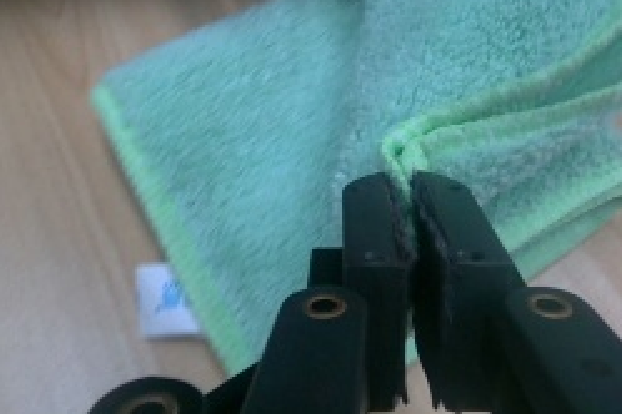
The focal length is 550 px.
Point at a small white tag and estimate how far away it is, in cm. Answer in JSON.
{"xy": [166, 315], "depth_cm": 15.6}
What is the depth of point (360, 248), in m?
0.08
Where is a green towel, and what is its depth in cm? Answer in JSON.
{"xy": [463, 73], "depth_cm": 10.7}
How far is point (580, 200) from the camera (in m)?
0.13
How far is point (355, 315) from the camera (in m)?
0.07
